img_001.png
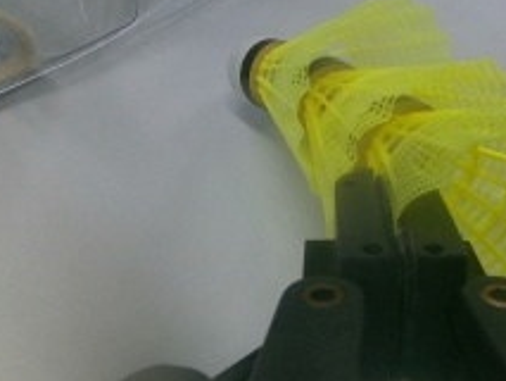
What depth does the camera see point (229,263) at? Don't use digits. Seventeen centimetres
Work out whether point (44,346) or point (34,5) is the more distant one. Point (34,5)
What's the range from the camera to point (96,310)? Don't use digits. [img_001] Seventeen centimetres
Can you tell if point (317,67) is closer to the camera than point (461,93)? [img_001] No
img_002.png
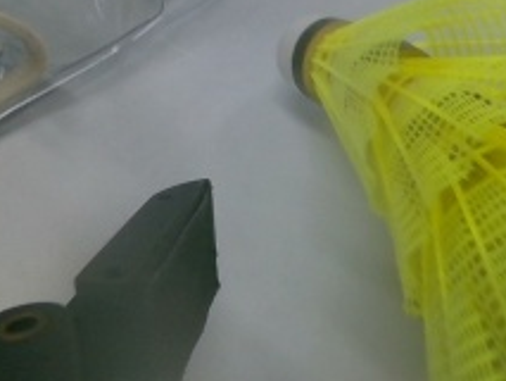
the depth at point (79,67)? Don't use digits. Twenty-two centimetres
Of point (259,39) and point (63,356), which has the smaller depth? Point (63,356)
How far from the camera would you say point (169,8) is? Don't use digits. Twenty-three centimetres
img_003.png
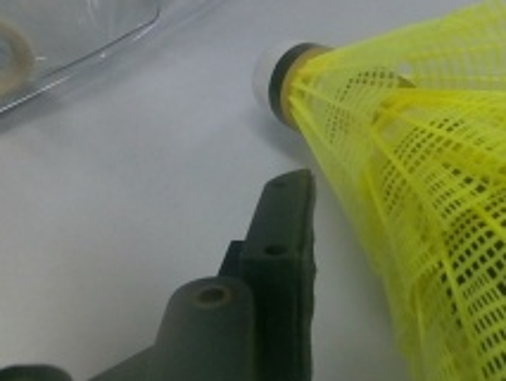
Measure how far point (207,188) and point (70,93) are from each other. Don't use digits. Eight centimetres
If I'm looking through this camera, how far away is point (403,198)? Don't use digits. Nine centimetres
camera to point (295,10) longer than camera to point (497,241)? Yes
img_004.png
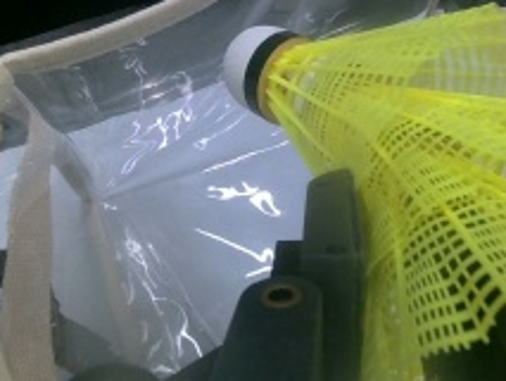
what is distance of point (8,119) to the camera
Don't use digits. Eighteen centimetres
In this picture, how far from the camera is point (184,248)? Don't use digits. Thirty-four centimetres
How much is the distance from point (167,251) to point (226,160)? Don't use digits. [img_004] Eight centimetres
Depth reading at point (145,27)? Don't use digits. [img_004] Seventeen centimetres
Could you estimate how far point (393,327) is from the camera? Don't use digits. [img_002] Twelve centimetres
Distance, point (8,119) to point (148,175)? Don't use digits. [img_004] Twenty centimetres
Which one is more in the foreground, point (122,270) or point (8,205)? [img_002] Point (122,270)
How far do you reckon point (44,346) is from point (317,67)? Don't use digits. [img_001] Twelve centimetres
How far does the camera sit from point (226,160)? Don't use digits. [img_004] Thirty-seven centimetres
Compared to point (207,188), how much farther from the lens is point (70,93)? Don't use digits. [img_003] Four centimetres
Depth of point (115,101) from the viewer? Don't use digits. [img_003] Nineteen centimetres
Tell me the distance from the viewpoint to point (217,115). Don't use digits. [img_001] Twenty-one centimetres
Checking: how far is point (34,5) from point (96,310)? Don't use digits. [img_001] Twenty centimetres
